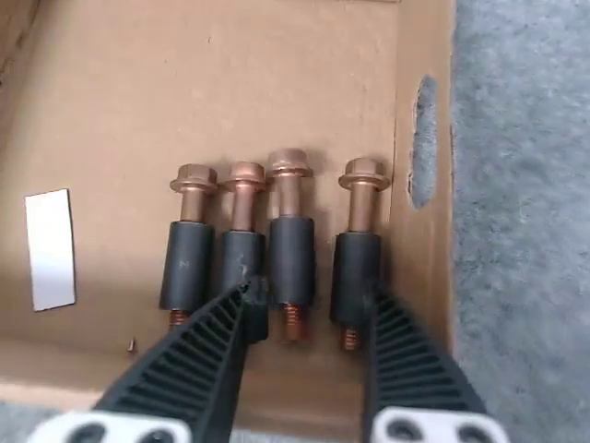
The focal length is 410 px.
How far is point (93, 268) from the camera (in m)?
0.17
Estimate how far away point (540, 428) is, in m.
0.16
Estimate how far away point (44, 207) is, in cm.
18.1
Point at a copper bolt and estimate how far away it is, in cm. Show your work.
Position in the image: (246, 180)
Edges: (244, 161), (244, 230)
Span in pixels = 230 − 161 = 69 px
Real span ≈ 2.8 cm
Depth = focal length × real span ÷ span in pixels = 410 × 2.8 ÷ 69 = 16.6 cm
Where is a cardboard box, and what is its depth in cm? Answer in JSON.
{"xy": [122, 91], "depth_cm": 19.6}
